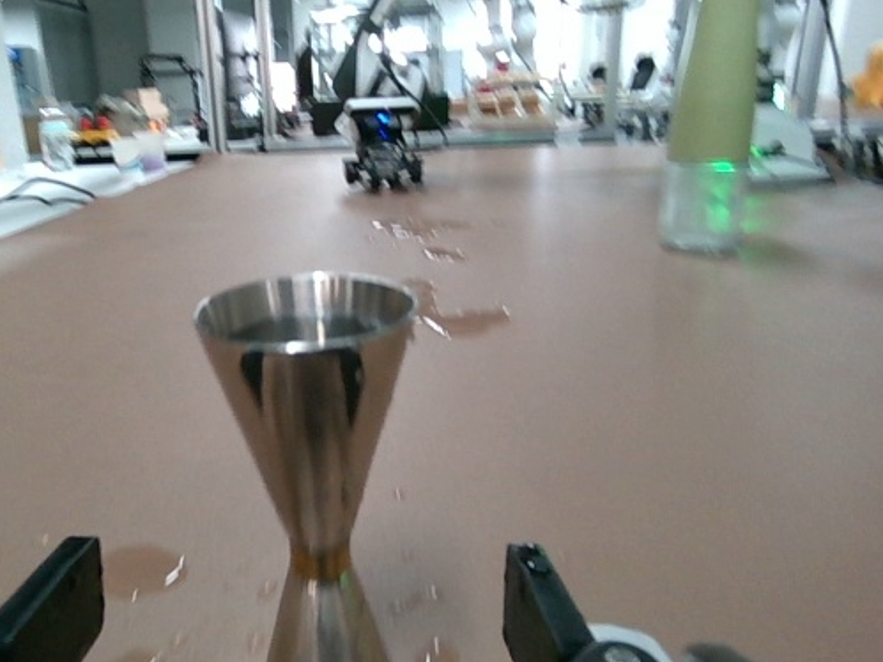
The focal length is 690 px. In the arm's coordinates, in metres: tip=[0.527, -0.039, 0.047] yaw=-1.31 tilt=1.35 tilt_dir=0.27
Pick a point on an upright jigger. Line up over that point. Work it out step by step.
Upright jigger: at (307, 418)
Spot straight below the gripper: (303, 576)
Offset right in the picture ≈ 0.006 m
Offset up in the picture ≈ -0.012 m (measured parallel to the ground, though from here the point appears above the landing spot)
Picture right, in the arm's axes = (cos(yaw), sin(yaw)) = (cos(-1.31), sin(-1.31)) = (0.258, -0.966)
Picture up, in the arm's axes = (-sin(yaw), cos(yaw)) = (0.966, 0.258)
Move = offset right · picture right + offset up · picture up = 0.006 · (0.258, -0.966) + (-0.012) · (0.966, 0.258) = (-0.010, -0.009) m
New position = tip + move = (0.527, -0.039) + (-0.010, -0.009) = (0.517, -0.048) m
Distance to move = √((-0.010)² + (-0.009)²) = 0.013 m
Lined up before moving (within 0.02 m)? 0.013 < 0.02, so yes
